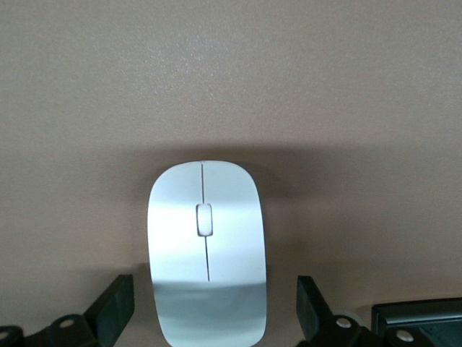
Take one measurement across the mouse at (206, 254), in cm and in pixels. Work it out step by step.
True span ≈ 5.9 cm
Opposite edges: (149, 258), (264, 251)
Span in the image = √((264 - 149)² + (258 - 251)²) = 115 px
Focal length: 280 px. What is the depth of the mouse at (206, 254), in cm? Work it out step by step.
Distance from the camera = focal length · true span / span in the image = 280 · 5.9 / 115 = 14.4 cm
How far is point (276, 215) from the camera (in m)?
0.159
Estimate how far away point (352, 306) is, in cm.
17.2
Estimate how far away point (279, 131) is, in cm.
14.9
